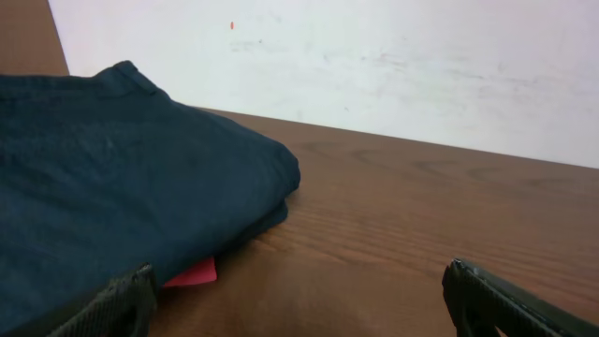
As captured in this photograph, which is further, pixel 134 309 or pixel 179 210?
pixel 179 210

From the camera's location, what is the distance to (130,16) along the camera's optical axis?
547 millimetres

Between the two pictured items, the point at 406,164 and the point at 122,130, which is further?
the point at 406,164

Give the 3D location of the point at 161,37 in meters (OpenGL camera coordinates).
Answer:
(-0.262, 0.244, -0.562)

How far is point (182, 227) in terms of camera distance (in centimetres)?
20.5

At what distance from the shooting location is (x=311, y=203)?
1.305 ft

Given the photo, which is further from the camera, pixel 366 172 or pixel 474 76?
pixel 474 76

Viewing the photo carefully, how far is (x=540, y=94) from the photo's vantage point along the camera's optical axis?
52.3 centimetres

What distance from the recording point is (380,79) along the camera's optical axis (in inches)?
21.54

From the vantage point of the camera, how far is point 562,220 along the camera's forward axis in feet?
1.412

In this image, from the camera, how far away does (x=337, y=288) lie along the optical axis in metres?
0.291

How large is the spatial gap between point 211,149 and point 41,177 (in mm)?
120

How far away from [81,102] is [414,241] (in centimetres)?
35.9

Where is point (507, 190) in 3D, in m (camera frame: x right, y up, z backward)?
(0.330, -0.034, -0.483)

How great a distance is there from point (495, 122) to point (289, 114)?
38.6cm

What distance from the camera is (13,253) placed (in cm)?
14.7

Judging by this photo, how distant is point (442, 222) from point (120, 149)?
370mm
